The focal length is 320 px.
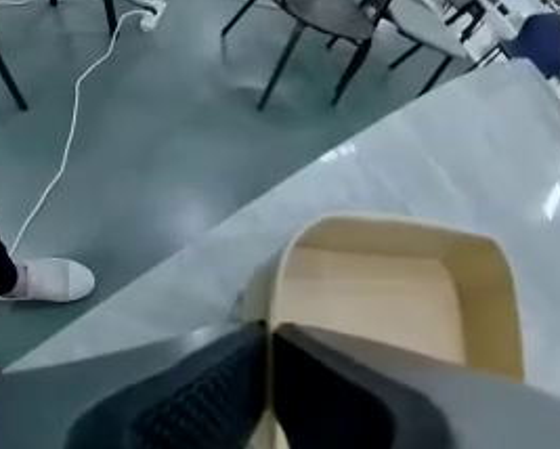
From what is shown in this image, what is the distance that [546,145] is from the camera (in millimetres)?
433

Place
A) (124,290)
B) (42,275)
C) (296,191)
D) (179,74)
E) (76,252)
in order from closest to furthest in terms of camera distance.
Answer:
(124,290) → (296,191) → (42,275) → (76,252) → (179,74)

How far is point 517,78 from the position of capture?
1.642ft

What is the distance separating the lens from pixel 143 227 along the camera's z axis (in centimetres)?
85.5

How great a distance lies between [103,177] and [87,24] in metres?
0.685

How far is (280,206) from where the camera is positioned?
195 millimetres

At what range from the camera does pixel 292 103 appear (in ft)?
4.032

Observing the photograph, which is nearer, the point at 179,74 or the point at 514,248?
the point at 514,248

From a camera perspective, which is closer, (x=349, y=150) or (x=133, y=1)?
(x=349, y=150)

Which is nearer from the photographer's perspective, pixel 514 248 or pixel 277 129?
pixel 514 248

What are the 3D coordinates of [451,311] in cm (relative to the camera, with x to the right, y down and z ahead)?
(10.4, 5.5, 18.1)

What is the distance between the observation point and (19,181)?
73.9 cm

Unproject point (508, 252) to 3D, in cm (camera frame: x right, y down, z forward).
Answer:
(22.5, 3.5, 27.8)

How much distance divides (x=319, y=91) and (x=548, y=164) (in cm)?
108.2

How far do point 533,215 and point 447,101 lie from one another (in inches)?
6.89

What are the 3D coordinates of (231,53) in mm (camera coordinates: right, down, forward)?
(-204, -712, 1188)

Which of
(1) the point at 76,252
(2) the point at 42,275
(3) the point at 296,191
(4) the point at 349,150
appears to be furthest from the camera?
(1) the point at 76,252

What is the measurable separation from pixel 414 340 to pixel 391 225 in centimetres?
7.2

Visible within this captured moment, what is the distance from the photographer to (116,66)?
37.78 inches

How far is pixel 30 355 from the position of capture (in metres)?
0.120

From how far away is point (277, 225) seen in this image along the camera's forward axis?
0.191 m

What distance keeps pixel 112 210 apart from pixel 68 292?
0.251m

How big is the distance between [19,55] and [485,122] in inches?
53.21
